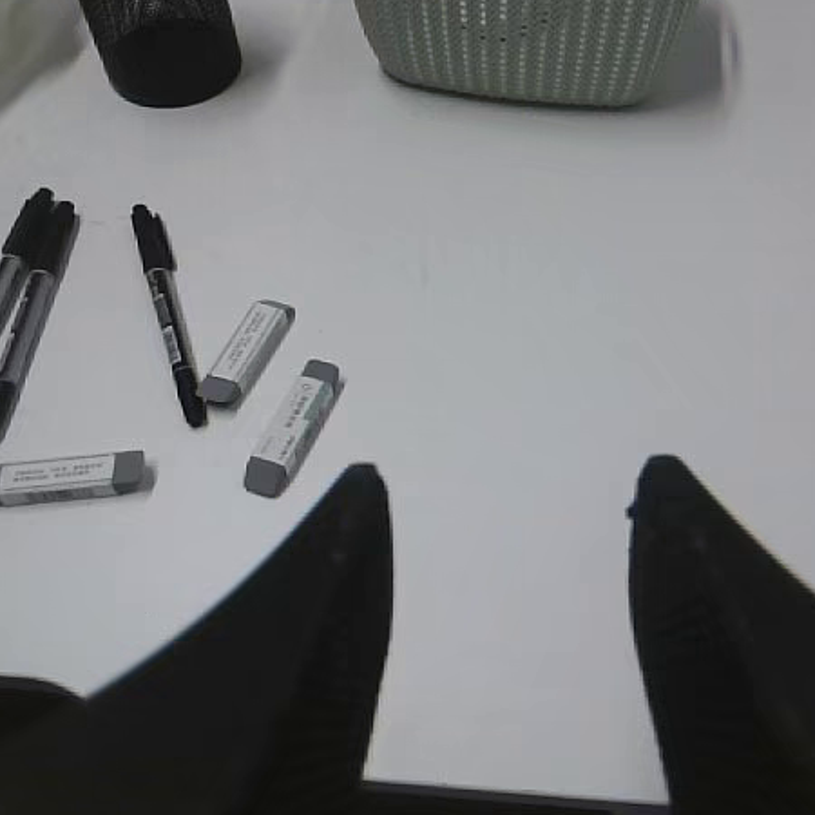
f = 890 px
The pen holder is how far from the camera, in centimeters? -> Approx. 46.3 centimetres
What is the maximum extent of the erasers, in centimeters? -> Approx. 6.3 centimetres
is one of the erasers over 3.7 centimetres wide
Yes or no? -> No
Identify the one closer to the camera: the erasers or the basket. -> The erasers
From the camera, how far is the pens, in centimeters? -> Approx. 39.8 centimetres
